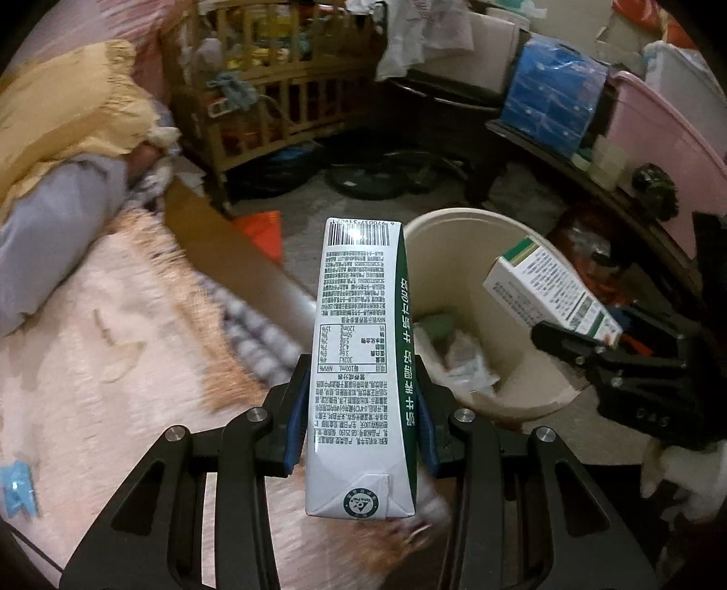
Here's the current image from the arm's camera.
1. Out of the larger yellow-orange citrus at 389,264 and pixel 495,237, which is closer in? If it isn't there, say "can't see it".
can't see it
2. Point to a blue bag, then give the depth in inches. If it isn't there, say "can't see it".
551,105, 21 inches
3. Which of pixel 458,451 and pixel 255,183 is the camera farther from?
pixel 255,183
